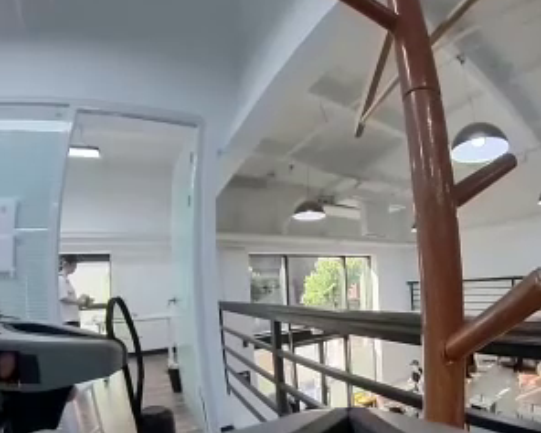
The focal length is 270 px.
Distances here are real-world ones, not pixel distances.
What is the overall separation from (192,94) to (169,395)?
2975mm

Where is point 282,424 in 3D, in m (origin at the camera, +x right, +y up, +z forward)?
(0.000, -0.071, 0.080)

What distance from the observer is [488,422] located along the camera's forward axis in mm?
349

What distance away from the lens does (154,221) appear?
14.057 ft

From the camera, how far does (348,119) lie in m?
3.869

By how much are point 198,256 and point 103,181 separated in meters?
2.926

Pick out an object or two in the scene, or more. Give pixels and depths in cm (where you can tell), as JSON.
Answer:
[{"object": "umbrella", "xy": [154, 426]}, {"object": "peg", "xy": [503, 315], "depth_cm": 9.8}]

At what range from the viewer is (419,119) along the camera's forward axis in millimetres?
193

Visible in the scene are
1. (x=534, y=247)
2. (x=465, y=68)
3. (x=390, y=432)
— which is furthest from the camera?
(x=534, y=247)

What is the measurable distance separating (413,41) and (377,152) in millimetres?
4863

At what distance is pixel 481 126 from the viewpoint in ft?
6.054

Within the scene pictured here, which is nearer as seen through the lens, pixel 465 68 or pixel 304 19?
pixel 304 19

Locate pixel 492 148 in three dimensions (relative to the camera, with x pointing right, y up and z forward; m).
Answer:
(1.819, 0.674, 1.878)

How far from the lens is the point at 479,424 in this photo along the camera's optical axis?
366 millimetres

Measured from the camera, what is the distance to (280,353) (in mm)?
1325

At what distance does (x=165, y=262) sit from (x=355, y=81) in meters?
3.668

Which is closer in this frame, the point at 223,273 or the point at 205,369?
the point at 205,369

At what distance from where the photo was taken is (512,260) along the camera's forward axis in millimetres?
4178
